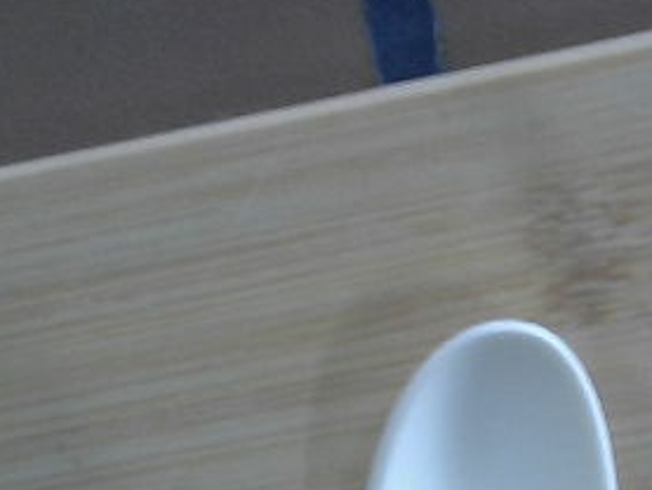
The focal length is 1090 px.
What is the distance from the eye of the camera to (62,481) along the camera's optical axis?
0.485ft

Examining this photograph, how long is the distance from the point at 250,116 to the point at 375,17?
0.02m

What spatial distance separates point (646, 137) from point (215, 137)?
55mm

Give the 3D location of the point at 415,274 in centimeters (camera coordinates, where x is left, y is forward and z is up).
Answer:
(-1.2, 14.2, -0.4)

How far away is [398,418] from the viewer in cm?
13.9

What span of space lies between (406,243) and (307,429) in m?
0.03

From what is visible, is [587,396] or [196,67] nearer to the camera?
[587,396]

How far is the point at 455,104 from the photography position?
0.463 feet

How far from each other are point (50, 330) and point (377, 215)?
46 millimetres

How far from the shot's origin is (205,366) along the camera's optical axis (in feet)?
0.48

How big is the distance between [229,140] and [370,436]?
0.04m

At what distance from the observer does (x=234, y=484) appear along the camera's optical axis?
0.14 m

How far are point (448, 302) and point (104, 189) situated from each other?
0.154 ft

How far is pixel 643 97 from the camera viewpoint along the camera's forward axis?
0.14 metres

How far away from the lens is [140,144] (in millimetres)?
147

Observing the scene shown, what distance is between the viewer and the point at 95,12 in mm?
162

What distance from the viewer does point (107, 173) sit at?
147mm

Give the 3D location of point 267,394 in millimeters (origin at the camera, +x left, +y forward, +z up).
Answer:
(8, 144, -20)

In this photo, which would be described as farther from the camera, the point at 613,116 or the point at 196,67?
the point at 196,67

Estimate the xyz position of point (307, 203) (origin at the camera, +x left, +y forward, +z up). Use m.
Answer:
(0.002, 0.144, 0.005)
